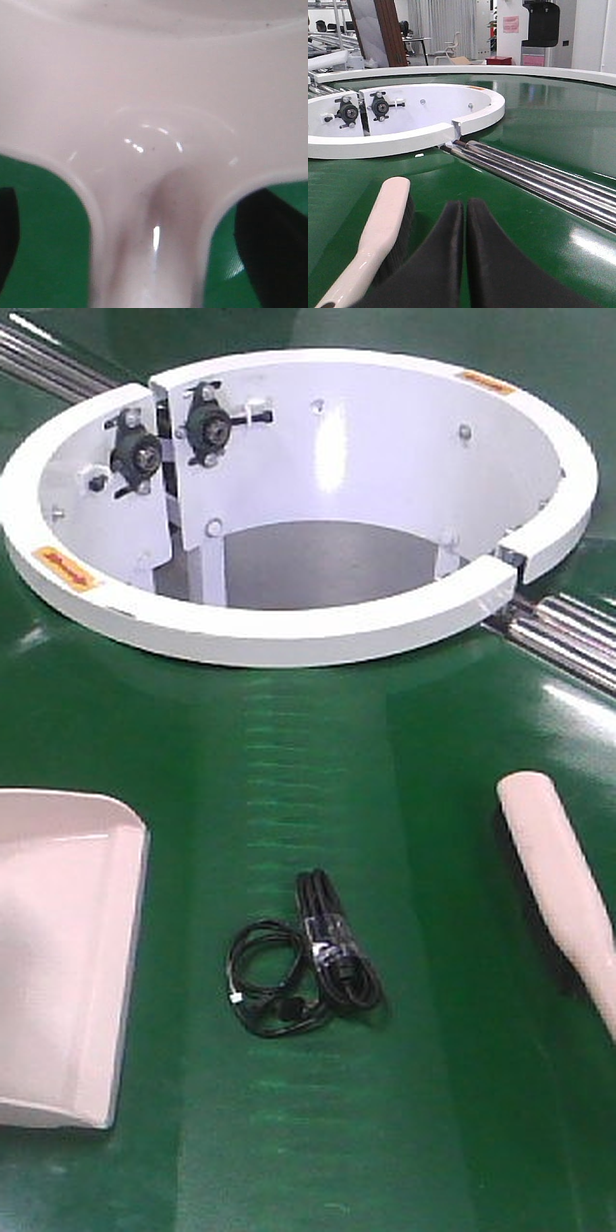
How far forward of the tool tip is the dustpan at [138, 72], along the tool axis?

Looks like 20 mm.

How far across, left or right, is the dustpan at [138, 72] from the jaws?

Looks like 4 mm right.

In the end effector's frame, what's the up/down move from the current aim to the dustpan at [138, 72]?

Around 43 mm up, I think.

